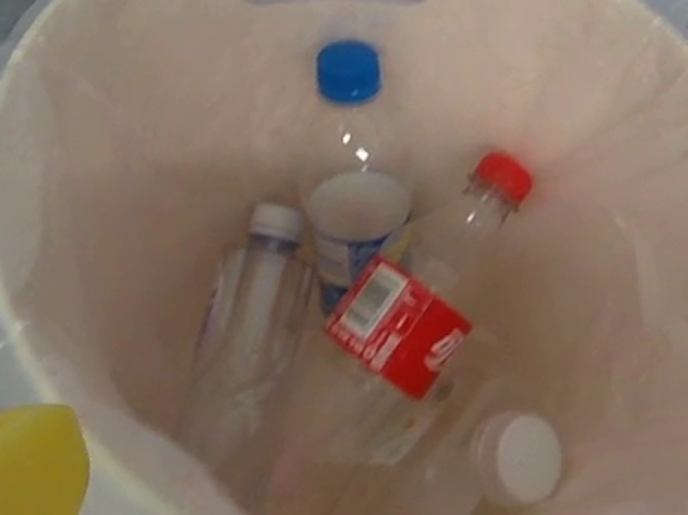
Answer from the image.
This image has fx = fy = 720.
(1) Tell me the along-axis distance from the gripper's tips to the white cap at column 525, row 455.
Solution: 17.6 centimeters.
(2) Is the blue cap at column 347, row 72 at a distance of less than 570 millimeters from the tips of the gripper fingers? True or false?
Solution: True.
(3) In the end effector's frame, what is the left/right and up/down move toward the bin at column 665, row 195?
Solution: 9.8 centimeters right and 6.8 centimeters down.
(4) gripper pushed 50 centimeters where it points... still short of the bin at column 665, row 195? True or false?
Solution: False.
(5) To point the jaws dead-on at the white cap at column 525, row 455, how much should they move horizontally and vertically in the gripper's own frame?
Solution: 4.3 centimeters right and 18.9 centimeters down.
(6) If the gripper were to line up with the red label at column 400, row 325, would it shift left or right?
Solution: Left.
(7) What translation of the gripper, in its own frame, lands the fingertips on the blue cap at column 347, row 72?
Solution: 4.0 centimeters left, 2.9 centimeters down and 25.1 centimeters forward.
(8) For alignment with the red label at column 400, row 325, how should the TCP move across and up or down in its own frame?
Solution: 1.5 centimeters left and 13.5 centimeters down.
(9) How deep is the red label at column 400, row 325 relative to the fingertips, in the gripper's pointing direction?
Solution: 20.3 centimeters.
